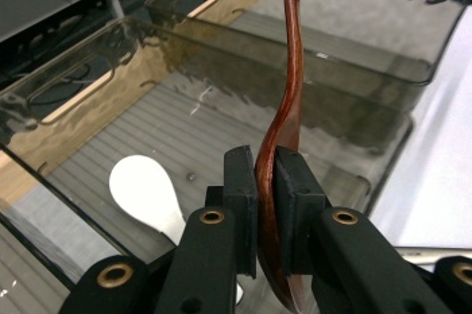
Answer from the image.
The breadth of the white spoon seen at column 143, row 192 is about 1.6 inches.
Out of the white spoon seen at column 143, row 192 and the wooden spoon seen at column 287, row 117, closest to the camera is the wooden spoon.
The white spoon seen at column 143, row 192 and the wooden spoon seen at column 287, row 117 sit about 6.0 inches from each other.
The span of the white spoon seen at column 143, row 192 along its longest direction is 2.6 inches.
